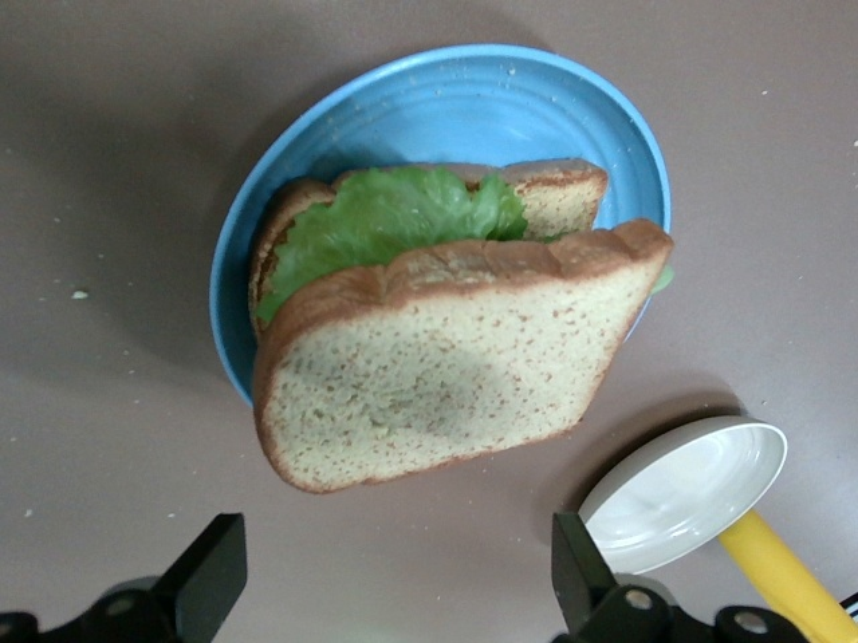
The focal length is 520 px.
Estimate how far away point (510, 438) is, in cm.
20.3
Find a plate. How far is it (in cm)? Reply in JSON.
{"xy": [465, 103], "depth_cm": 18.8}
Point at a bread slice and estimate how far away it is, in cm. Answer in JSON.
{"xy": [469, 348], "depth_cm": 16.5}
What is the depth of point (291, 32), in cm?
16.6
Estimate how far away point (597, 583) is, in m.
0.114
